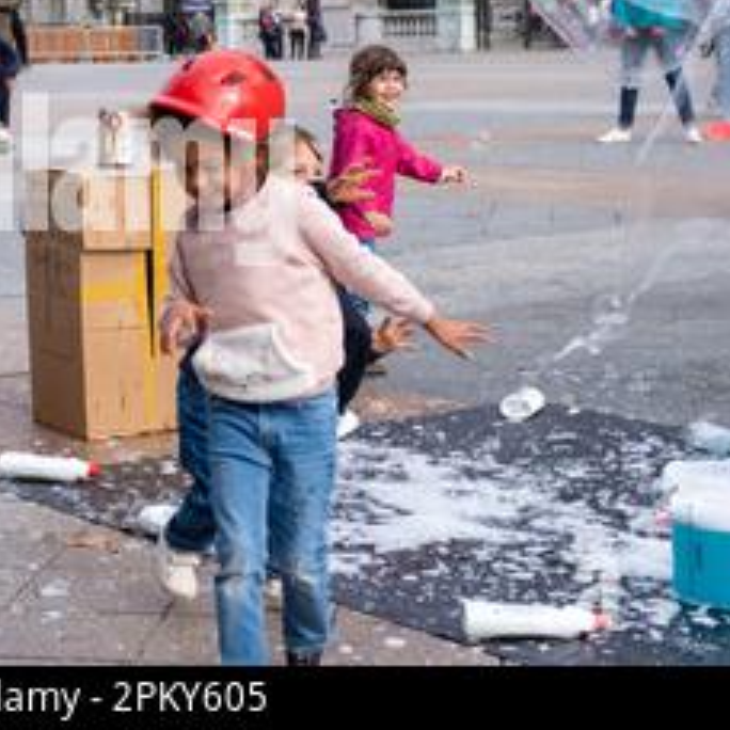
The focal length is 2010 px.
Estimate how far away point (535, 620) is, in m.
4.316
